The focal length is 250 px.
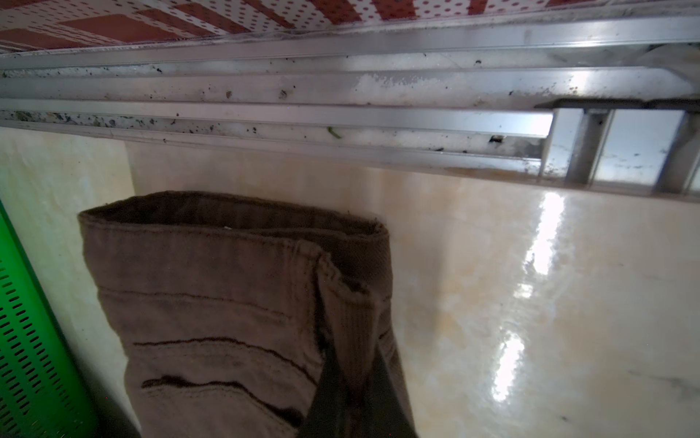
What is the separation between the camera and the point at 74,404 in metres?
0.282

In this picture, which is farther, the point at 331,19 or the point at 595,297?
the point at 331,19

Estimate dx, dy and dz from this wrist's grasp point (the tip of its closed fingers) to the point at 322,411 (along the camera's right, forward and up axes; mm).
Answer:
(-8, -30, 2)

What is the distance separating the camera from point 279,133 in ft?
0.482

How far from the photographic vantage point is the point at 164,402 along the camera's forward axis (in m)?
0.155

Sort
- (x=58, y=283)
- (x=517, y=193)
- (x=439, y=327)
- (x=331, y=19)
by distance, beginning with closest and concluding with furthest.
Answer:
(x=517, y=193) < (x=439, y=327) < (x=331, y=19) < (x=58, y=283)

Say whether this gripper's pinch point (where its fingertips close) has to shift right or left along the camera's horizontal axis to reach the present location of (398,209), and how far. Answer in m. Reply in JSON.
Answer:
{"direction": "right", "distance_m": 0.022}

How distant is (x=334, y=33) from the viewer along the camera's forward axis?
150mm

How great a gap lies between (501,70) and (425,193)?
3.11 inches

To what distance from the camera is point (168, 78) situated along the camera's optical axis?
197 millimetres

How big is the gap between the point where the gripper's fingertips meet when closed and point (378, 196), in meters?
0.064

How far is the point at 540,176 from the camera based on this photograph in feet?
0.351

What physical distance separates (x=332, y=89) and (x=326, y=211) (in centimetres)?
8.1

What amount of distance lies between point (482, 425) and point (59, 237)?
35.5 centimetres

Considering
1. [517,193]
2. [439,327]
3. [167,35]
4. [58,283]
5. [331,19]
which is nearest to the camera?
[517,193]

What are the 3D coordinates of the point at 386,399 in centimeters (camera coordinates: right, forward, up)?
(1.0, 6.8, -4.7)

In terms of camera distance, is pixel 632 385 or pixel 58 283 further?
pixel 58 283

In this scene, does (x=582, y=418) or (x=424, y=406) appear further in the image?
(x=424, y=406)

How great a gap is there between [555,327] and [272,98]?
0.649ft

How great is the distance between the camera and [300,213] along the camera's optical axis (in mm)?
128

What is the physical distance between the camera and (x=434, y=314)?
0.395ft

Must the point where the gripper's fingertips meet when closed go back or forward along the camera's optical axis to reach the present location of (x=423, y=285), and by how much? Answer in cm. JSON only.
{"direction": "forward", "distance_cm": 2.3}

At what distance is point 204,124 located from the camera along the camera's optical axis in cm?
16.6

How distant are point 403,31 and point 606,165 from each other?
114 mm

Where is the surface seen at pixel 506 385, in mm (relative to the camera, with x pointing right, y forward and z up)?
(75, 117, -75)

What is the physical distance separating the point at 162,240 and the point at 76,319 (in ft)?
0.804

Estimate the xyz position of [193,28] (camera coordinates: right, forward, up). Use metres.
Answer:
(-0.106, 0.165, 0.118)
